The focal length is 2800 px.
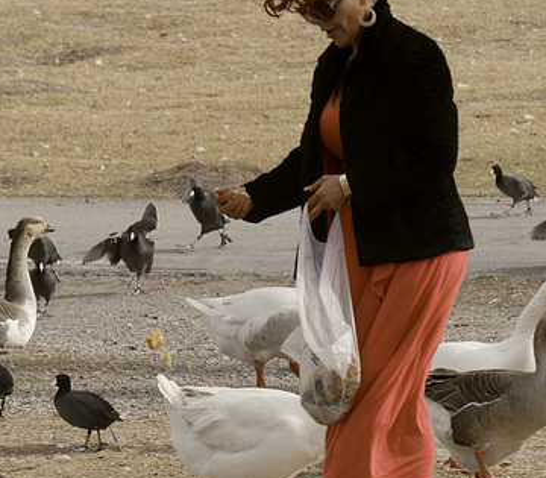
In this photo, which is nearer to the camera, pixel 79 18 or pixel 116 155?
pixel 116 155

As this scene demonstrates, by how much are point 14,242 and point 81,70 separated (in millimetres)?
30508

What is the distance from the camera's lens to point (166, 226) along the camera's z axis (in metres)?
30.2

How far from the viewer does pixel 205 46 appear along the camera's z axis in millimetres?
54153

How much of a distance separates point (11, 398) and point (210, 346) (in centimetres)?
260

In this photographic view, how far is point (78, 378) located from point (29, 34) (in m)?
39.3

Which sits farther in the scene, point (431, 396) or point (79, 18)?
point (79, 18)

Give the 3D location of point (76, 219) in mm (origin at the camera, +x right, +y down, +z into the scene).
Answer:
(-2175, -219, 30952)

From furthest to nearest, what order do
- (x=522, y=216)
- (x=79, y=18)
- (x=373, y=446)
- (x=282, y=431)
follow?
(x=79, y=18)
(x=522, y=216)
(x=282, y=431)
(x=373, y=446)

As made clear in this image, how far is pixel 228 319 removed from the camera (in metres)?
16.5

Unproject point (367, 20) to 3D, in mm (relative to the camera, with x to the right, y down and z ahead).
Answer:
(321, -739, 9485)

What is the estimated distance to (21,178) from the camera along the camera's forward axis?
121 ft

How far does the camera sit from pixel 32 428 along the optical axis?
611 inches

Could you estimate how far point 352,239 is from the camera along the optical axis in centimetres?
974

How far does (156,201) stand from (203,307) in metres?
16.6

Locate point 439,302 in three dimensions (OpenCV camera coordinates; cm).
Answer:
(56, 22, 946)

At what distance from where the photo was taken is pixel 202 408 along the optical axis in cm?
1211

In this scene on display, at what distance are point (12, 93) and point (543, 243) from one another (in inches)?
889

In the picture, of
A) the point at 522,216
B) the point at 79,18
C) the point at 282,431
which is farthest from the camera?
the point at 79,18

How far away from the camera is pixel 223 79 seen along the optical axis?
4953 cm

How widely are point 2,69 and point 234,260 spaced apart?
87.7 ft

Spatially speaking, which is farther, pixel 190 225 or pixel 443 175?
pixel 190 225

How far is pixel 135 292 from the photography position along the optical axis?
23.3 m
